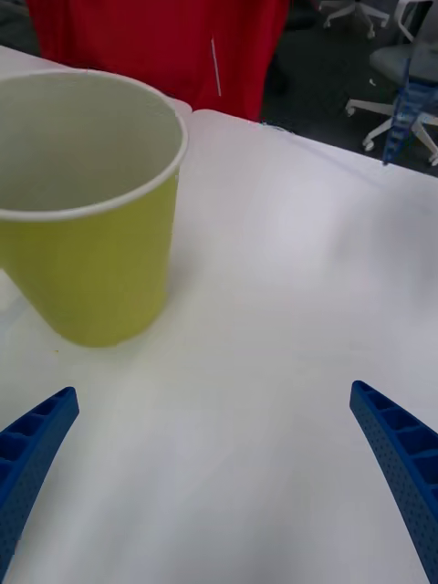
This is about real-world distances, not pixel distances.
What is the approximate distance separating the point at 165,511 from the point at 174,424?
8.0cm

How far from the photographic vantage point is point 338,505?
0.35 meters

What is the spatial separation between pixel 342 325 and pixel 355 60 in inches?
124.02

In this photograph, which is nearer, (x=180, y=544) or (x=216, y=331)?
(x=180, y=544)

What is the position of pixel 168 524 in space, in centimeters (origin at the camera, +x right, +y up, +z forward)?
(-4.6, -21.2, 32.8)

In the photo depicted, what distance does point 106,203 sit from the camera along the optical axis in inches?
9.42

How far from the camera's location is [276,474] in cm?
36.1

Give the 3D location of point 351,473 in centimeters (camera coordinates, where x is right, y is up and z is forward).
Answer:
(13.8, -18.5, 36.7)

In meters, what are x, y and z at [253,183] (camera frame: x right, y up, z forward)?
(0.062, 0.193, 0.627)

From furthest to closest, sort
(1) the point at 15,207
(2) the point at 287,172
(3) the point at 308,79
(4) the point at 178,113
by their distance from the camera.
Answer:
(3) the point at 308,79
(2) the point at 287,172
(1) the point at 15,207
(4) the point at 178,113

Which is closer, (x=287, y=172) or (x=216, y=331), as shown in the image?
(x=216, y=331)

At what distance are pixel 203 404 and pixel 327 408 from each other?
141 mm

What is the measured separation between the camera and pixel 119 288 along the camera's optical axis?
332mm

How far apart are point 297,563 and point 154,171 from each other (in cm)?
40.0

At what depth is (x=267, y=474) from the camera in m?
0.36

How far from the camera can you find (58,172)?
1.330 feet

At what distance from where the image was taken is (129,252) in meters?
0.30

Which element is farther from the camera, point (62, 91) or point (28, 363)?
point (28, 363)

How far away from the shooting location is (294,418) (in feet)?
1.30

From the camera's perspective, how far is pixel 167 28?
0.74 meters

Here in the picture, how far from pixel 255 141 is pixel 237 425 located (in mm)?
545

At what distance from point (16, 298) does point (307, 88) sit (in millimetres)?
2666

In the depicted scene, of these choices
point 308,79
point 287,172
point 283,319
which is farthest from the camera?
point 308,79
